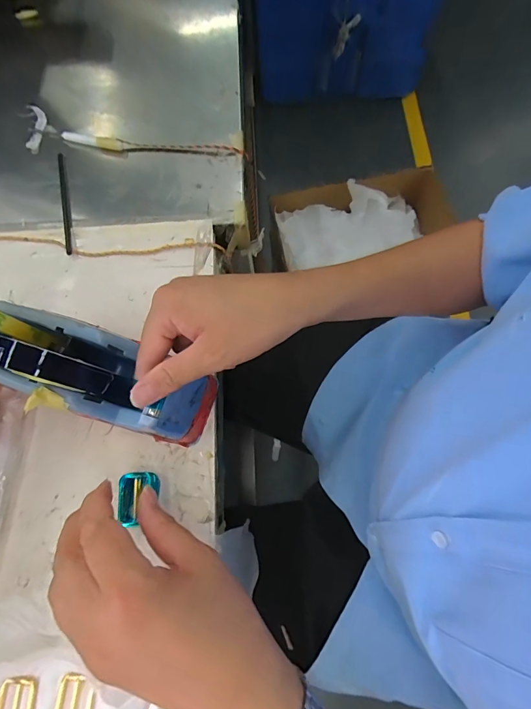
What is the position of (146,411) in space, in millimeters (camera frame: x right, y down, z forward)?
(-89, 42, 276)

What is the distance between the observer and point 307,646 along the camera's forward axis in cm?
39.2

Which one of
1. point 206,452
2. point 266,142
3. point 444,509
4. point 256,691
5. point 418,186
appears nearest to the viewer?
point 256,691

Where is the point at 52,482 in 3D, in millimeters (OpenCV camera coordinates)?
(-203, 122, 356)

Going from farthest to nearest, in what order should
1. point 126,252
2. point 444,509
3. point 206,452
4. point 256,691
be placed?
point 126,252 > point 206,452 > point 444,509 > point 256,691

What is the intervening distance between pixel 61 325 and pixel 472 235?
36.6 centimetres

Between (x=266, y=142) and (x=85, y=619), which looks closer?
(x=85, y=619)

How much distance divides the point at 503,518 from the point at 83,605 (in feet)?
0.80

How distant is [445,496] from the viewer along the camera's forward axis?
0.25 meters

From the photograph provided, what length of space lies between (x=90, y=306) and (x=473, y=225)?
1.298 feet

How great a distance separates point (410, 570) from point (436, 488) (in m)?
0.07

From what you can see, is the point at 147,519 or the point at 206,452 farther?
the point at 206,452

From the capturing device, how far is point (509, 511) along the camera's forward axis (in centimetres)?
20.4

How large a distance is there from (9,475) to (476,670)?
1.295 ft

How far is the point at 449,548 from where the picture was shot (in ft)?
0.78

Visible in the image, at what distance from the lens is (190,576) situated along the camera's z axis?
8.67 inches

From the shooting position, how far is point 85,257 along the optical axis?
1.363ft

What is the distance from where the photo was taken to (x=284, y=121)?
150.1 centimetres

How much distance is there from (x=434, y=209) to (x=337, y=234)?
332 millimetres

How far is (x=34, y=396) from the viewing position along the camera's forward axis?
28.6 centimetres

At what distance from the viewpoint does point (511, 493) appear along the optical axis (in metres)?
0.20

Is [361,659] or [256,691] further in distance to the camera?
[361,659]

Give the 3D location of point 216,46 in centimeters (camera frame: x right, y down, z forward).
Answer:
(-17.7, -112.0, 131.2)
